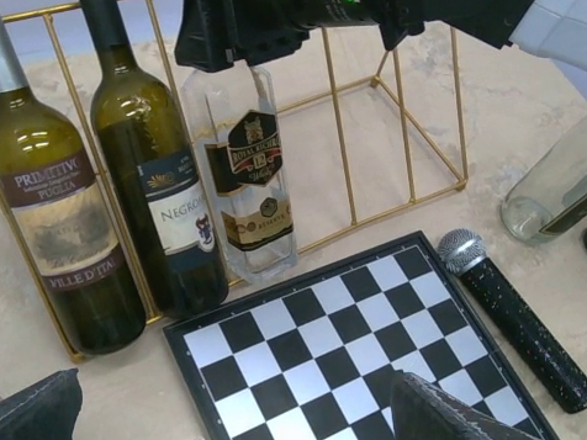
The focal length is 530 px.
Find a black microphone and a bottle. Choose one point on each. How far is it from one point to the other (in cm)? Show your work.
Black microphone: at (460, 249), depth: about 58.2 cm
Bottle: at (35, 152), depth: about 38.6 cm
Gap across the image: about 38.8 cm
Depth gap = 58.2 - 38.6 = 19.6 cm
Straight-line distance = sqrt(gap across the image^2 + depth gap^2) = sqrt(38.8^2 + 19.6^2) = 43.5 cm
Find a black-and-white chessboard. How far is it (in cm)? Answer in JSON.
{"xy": [292, 355], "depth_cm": 51.8}
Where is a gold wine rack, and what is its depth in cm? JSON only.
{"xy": [354, 84], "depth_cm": 72.5}
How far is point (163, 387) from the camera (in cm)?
50.2
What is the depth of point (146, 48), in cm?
69.1
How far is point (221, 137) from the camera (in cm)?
45.0
